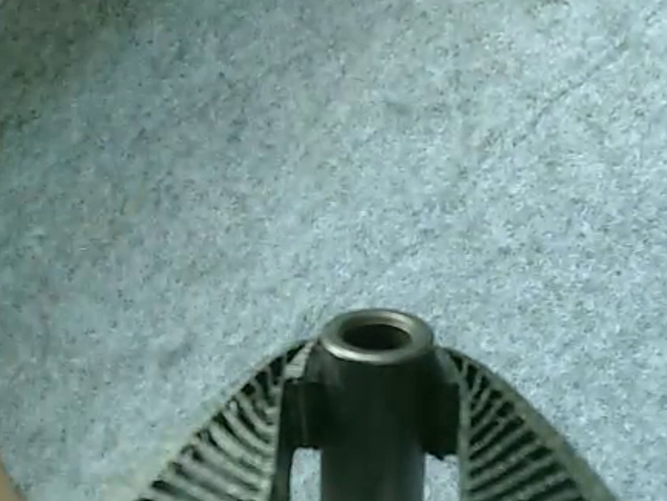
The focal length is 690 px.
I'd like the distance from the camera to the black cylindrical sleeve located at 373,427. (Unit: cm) About 11.1 cm
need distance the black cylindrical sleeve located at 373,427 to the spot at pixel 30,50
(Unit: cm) About 34.8 cm
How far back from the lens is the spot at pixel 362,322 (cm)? About 12.1 cm
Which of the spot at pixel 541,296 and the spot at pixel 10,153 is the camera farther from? The spot at pixel 10,153
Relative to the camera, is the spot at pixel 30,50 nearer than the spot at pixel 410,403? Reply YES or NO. NO
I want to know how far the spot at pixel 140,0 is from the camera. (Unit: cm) About 36.5 cm
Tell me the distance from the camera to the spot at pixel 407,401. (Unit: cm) About 11.1 cm
